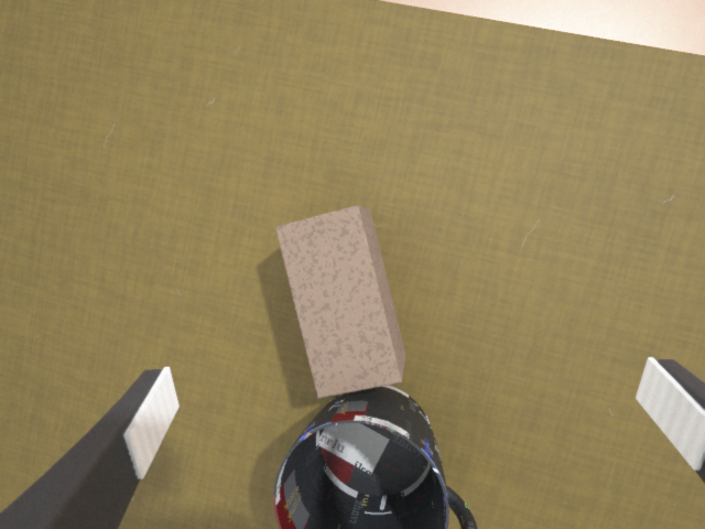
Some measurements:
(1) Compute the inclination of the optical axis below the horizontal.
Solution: About 80 degrees.
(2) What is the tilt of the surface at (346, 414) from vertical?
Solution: About 1 degree.
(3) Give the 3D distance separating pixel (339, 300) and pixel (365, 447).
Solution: About 5.2 inches.
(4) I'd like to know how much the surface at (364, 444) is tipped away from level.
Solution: About 0 degrees.
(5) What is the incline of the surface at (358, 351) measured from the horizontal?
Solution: About 0 degrees.
